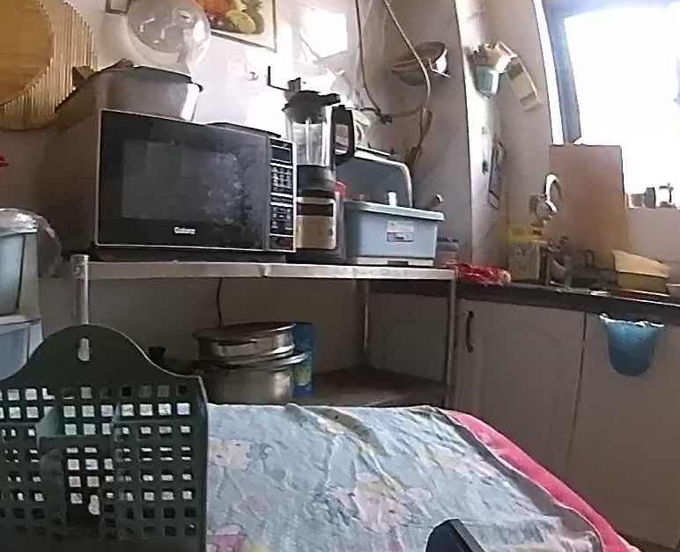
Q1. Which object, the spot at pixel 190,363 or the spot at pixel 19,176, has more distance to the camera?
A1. spot at pixel 190,363

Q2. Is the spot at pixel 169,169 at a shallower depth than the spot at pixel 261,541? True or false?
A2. false

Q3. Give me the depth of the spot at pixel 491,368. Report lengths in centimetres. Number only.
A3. 160.7

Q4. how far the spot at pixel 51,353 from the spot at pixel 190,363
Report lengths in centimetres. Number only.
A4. 93.9

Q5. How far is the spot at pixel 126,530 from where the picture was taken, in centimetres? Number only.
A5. 31.4

